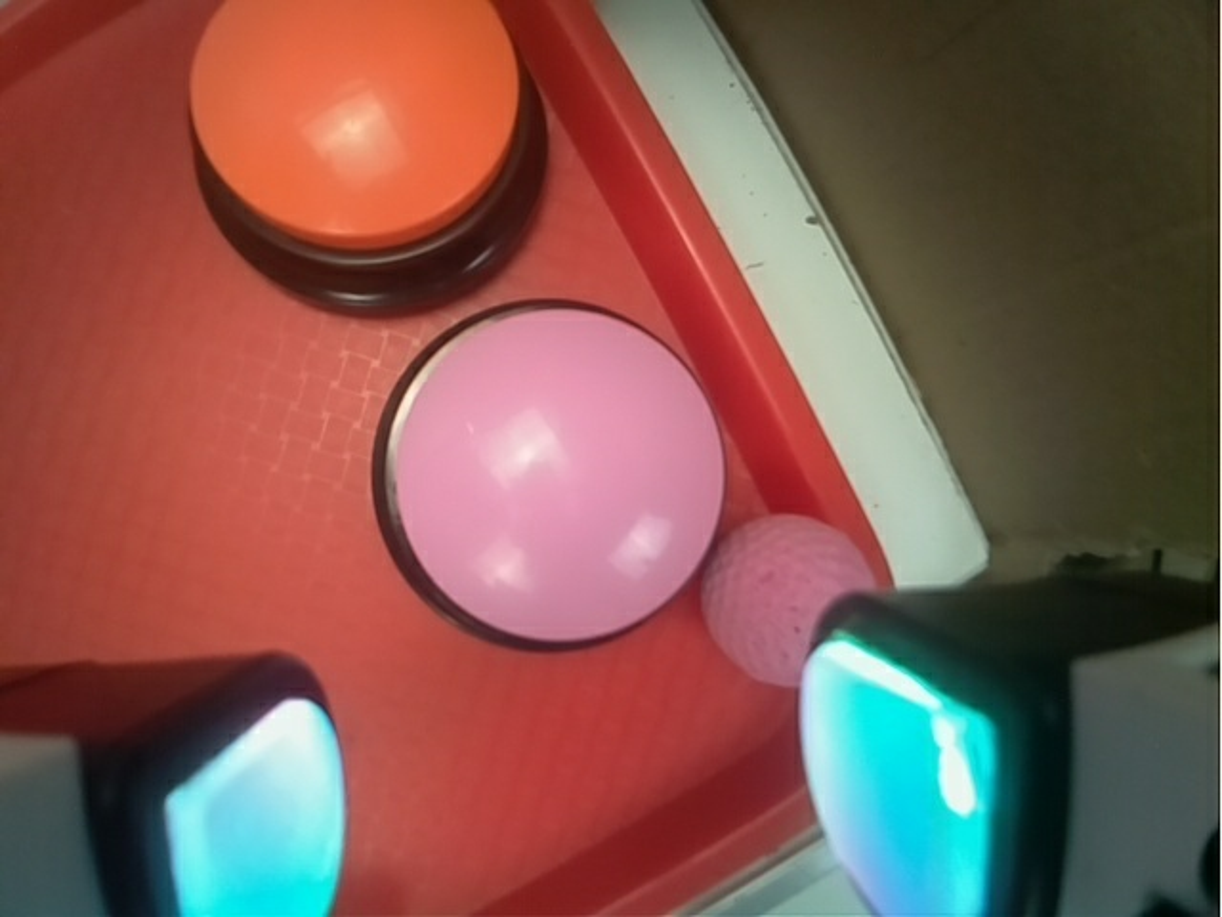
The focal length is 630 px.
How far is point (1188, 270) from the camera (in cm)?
10.6
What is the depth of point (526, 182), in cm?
15.4
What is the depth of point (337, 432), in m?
0.16
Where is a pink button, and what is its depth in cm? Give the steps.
Location: (552, 474)
Edges: (554, 304), (554, 644)
Size in the image = 644 - 304 = 340 px
Real size ≈ 7.3 cm
Distance = focal length * real size / size in the image = 630 * 7.3 / 340 = 13.5 cm
